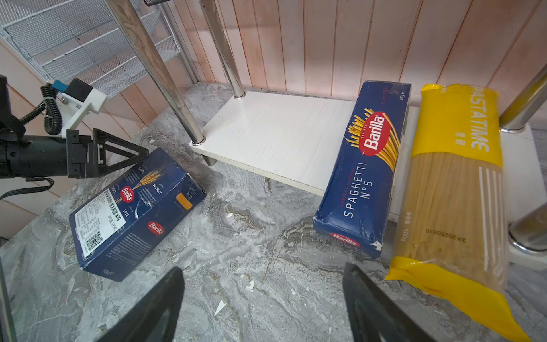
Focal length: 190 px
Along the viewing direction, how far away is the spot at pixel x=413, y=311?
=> It's about 8.7 in away.
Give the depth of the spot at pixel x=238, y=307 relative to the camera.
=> Depth: 10.4 in.
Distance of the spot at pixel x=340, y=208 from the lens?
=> Somewhere near 8.1 in.
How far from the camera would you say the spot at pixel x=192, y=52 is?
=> I'd estimate 27.2 in.
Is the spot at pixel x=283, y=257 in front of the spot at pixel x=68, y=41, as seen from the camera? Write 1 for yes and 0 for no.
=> 1
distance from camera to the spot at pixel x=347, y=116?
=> Approximately 13.6 in.
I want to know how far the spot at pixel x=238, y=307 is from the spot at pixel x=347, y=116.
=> approx 13.2 in
